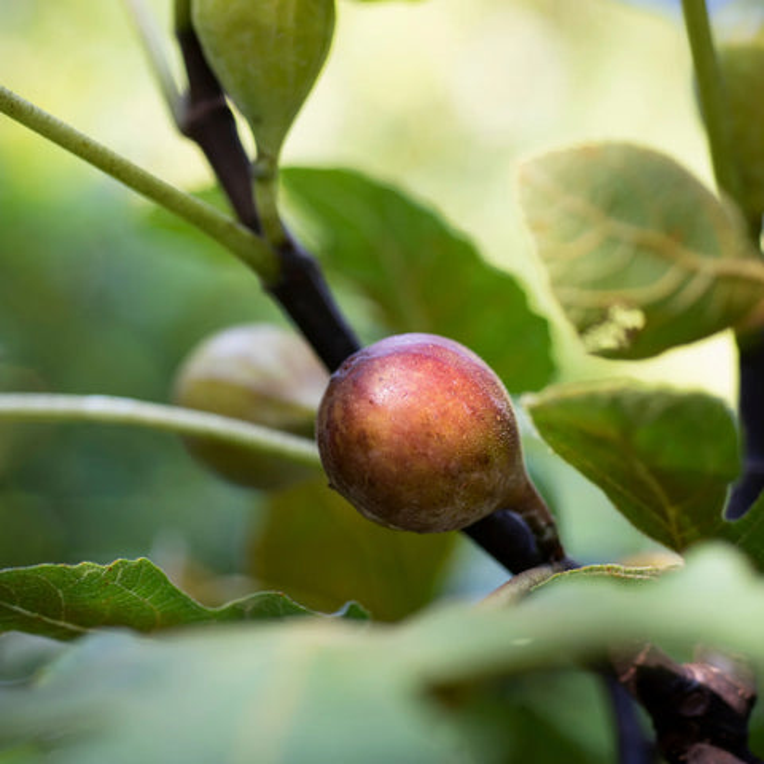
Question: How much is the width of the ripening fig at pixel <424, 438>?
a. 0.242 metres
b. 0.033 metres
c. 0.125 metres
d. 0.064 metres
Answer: b.

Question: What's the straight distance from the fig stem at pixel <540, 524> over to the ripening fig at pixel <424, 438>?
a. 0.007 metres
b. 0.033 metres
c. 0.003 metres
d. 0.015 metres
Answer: b.

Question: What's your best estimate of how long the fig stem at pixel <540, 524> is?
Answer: 0.016 metres

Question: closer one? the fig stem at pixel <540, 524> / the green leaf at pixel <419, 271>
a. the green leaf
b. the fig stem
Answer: b.

